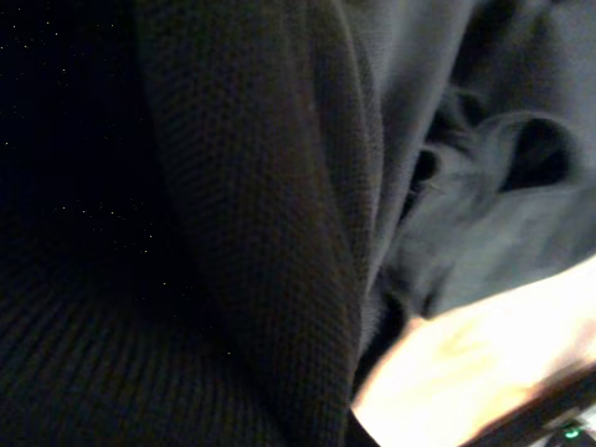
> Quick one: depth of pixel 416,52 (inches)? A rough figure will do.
approx. 7 in
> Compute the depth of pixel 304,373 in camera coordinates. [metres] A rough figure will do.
approx. 0.07 m
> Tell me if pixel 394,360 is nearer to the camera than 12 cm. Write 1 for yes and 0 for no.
0
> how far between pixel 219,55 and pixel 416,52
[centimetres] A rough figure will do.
approx. 13 cm
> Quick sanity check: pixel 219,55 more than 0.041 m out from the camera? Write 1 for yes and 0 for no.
1
